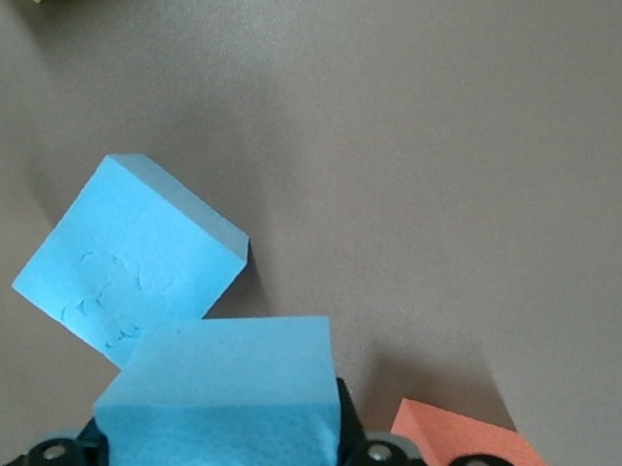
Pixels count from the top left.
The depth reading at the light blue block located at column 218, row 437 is 11.8 centimetres.
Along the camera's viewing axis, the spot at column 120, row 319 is 18.4 centimetres out.
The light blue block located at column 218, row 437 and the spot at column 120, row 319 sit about 8.2 centimetres from each other.
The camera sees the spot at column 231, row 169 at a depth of 23.9 centimetres.
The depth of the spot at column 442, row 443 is 22.7 centimetres.
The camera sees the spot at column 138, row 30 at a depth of 22.7 centimetres.
